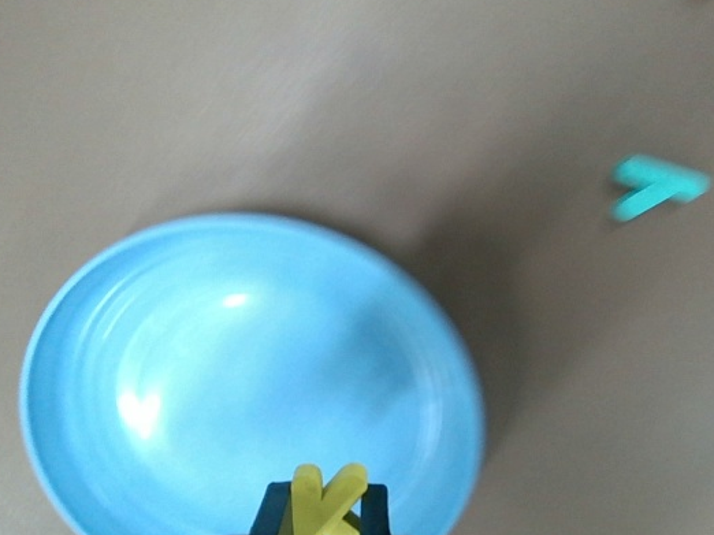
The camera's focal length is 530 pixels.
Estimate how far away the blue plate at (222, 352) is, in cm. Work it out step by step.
Actual size ≈ 18.9 cm
Edge pixels: (22, 414), (467, 361)
Size in the image = sqrt((467 - 22)^2 + (414 - 361)^2) = 448 px
Distance = focal length * actual size / size in the image = 530 * 18.9 / 448 = 22.4 cm
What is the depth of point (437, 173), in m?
0.215
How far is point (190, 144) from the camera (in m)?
0.213
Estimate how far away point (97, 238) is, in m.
0.227
